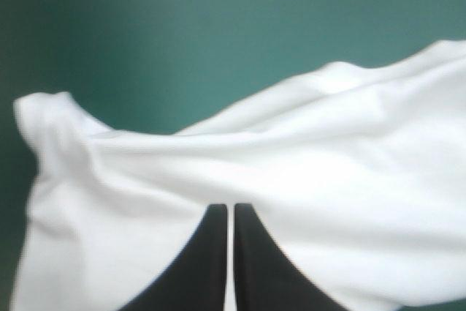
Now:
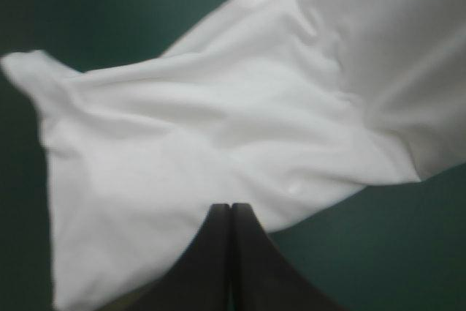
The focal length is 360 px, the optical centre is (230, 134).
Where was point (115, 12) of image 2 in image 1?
[153, 58]
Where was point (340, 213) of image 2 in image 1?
out of view
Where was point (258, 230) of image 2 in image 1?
on the gripper
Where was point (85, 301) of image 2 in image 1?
out of view
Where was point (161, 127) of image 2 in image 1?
[191, 213]
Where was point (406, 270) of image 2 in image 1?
out of view
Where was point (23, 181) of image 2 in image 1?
out of view
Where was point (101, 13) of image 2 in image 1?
[136, 56]
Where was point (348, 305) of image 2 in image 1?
out of view
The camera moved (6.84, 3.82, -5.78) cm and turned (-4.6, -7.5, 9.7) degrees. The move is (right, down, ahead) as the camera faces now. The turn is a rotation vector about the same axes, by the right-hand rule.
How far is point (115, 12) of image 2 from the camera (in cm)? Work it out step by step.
Match in image 1: (153, 58)
Lens distortion: small
Without the rotation = (153, 58) rotated by (4.6, 7.5, -9.7) degrees = (186, 40)
Parallax in x = 186 - 115 = 71 px
Pixels from centre = 186 - 230 = -44 px
Depth = (focal length · move right - pixels from centre · move ahead) / parallax = (360 · 6.84 - (-44) · (-5.78)) / 71 = (2462.4 - 254.32) / 71 = 2208.08 / 71 = 31.1 cm
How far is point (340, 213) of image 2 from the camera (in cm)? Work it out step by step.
Match in image 1: out of view, so can't triangulate
Depth by eye ≈ 29.4 cm
